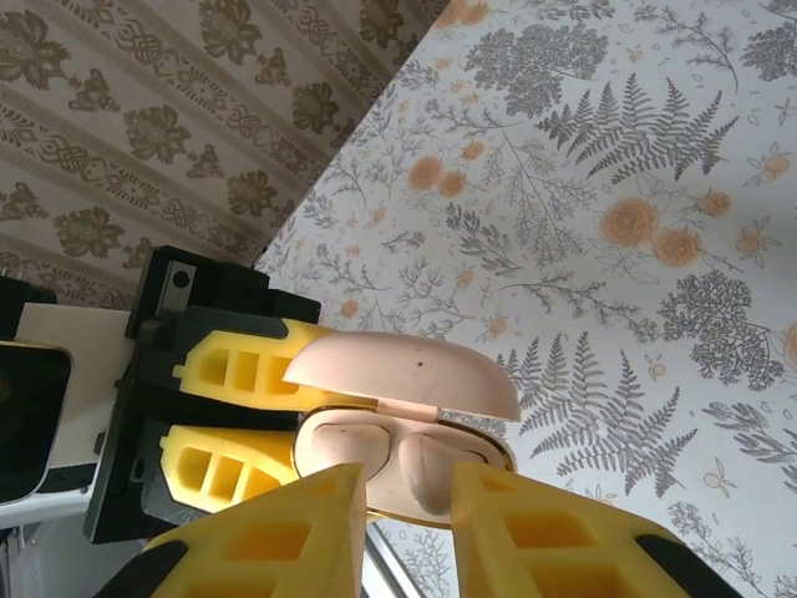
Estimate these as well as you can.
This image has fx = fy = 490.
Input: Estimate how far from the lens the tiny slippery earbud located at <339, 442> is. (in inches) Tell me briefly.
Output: It's roughly 4.3 in from the lens.
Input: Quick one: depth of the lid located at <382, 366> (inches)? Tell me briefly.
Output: It's 3.9 in away.
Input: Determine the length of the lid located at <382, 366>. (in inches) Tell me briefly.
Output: About 1.8 in, I think.
